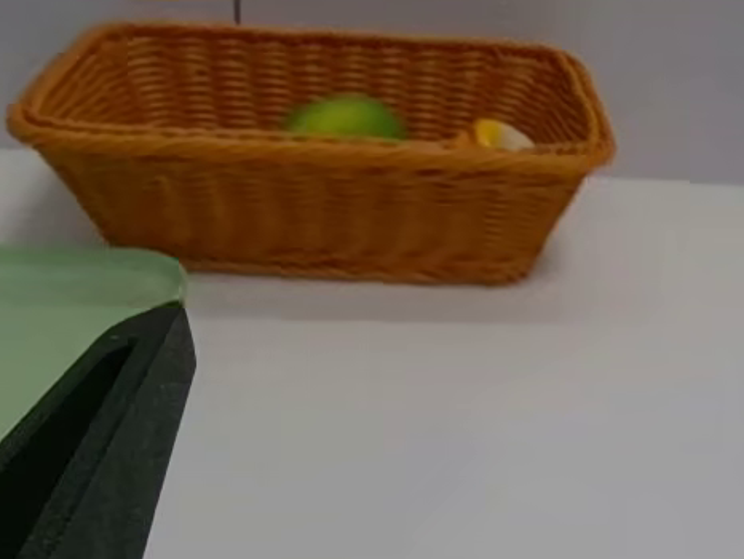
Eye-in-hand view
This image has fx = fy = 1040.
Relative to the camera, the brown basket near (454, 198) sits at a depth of 502 mm.
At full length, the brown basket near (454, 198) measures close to 260 mm.
